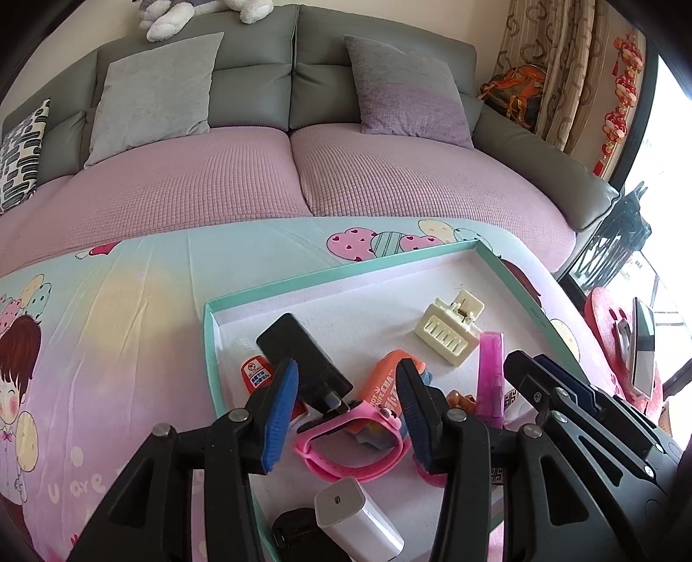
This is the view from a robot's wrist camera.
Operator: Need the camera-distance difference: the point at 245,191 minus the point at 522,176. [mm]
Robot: -324 millimetres
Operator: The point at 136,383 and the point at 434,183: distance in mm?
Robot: 523 millimetres
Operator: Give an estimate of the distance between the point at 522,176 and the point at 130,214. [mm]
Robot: 1049 millimetres
